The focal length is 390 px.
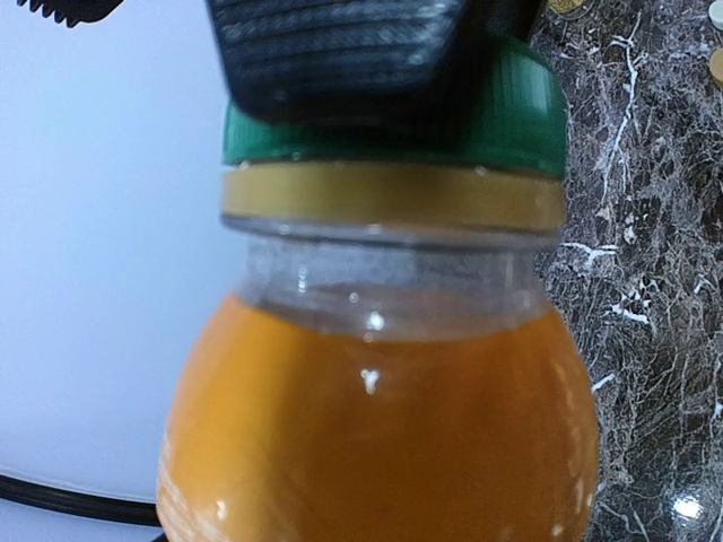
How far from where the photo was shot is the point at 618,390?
0.264 metres

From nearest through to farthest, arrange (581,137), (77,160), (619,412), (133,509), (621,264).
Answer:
(619,412)
(621,264)
(581,137)
(77,160)
(133,509)

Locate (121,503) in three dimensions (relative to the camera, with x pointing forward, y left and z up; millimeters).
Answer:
(473, 373, -373)

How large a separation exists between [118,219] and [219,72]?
0.263 metres

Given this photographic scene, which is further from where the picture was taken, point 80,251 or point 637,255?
point 80,251

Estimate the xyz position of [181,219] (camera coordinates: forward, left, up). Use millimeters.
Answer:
(508, 241, 75)

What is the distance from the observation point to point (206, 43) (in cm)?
49.2

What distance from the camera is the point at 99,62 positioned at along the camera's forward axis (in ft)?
1.401

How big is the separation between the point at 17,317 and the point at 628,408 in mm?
729

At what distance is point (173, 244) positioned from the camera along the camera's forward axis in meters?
0.507

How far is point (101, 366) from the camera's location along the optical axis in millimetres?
471

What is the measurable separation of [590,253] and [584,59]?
0.751 ft

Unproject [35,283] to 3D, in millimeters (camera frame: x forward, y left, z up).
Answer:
(421, 447, -16)

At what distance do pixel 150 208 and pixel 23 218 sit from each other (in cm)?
20.0

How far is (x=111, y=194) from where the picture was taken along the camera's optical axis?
18.18 inches

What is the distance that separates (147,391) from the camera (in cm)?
50.3

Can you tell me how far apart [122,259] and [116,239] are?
0.028 metres

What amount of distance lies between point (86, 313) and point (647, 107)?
716mm

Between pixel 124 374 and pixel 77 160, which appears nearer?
pixel 77 160

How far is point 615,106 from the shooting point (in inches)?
11.96

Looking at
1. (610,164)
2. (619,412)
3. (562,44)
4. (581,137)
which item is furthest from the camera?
(562,44)

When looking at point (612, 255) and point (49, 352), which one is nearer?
point (612, 255)

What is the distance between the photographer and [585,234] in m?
0.325
